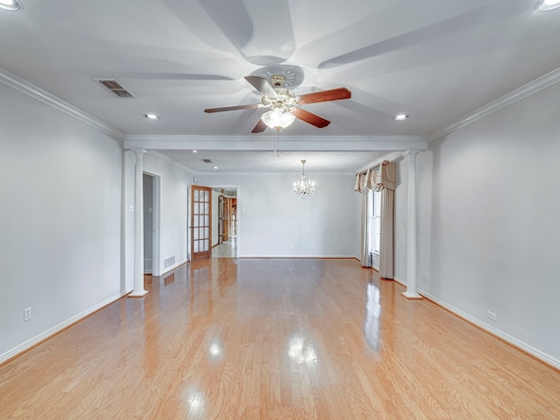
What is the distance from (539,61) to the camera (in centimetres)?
223

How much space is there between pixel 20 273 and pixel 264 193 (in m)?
5.84

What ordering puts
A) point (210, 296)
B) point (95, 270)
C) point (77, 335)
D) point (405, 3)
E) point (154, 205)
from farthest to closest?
point (154, 205) > point (210, 296) > point (95, 270) > point (77, 335) > point (405, 3)

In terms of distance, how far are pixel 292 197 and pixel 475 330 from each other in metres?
5.34

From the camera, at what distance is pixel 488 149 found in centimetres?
318

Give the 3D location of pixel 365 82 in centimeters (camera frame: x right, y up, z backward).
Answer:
(78, 117, -252)

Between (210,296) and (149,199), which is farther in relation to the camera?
(149,199)

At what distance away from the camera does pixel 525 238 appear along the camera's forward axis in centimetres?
273

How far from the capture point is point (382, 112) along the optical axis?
3.29m

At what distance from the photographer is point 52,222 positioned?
2840 mm

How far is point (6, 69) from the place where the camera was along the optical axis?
2232mm

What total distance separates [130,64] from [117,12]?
0.60 meters

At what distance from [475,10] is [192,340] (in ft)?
11.5

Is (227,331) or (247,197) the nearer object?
(227,331)

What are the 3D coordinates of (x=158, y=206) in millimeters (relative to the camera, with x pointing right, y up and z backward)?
(-2507, 79, -5565)

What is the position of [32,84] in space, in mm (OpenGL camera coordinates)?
(-2322, 1182, -2501)

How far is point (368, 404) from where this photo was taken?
194 cm

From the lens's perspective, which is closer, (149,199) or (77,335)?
(77,335)

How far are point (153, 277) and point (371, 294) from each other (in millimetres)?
4177

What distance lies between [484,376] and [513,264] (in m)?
1.22

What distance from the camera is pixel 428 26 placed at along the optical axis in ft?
5.81

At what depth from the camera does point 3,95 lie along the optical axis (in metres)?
2.32

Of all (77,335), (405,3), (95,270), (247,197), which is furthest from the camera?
(247,197)
